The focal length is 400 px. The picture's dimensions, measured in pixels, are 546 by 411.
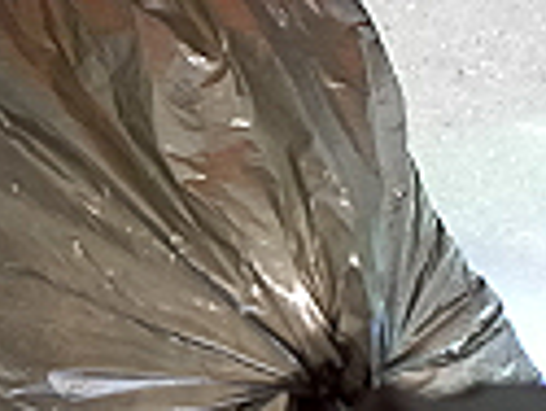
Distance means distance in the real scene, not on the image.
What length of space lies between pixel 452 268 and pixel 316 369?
6.7 cm

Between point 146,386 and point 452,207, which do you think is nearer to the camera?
point 146,386

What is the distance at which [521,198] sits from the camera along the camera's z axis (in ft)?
2.534

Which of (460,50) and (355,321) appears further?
(460,50)

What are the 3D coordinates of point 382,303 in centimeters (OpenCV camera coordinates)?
(3.5, 3.1, 12.7)

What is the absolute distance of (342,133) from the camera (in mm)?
134

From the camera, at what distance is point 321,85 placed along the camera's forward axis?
0.137m

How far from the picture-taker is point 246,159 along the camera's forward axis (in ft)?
0.416

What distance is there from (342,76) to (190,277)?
87 millimetres

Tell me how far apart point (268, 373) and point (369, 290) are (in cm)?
3.9

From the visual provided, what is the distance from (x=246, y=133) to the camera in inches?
5.04

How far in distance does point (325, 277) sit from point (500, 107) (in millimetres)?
746

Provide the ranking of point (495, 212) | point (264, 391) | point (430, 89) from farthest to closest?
point (495, 212) → point (430, 89) → point (264, 391)

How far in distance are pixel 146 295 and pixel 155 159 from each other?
0.142 ft

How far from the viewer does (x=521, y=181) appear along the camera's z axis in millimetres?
769

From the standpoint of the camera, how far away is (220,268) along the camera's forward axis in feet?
0.396

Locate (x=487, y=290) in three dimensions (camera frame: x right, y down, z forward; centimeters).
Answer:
(8.2, 3.3, 15.5)

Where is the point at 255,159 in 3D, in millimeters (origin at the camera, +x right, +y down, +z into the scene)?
(-6, -15, 127)

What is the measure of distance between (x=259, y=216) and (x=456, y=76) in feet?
2.191

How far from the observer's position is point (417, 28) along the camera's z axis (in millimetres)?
628

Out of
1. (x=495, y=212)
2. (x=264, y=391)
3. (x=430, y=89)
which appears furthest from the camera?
(x=495, y=212)

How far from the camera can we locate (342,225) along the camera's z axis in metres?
0.123

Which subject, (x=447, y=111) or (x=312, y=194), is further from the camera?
(x=447, y=111)
